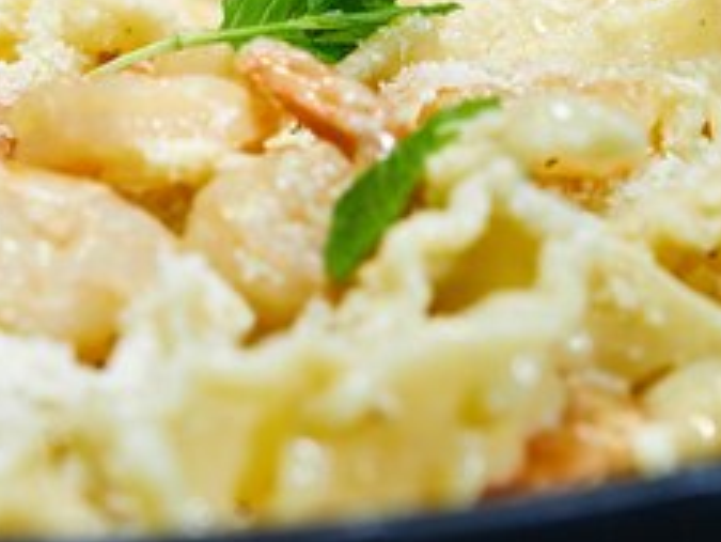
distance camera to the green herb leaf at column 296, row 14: 622 mm
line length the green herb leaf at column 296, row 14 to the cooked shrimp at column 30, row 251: 87 mm
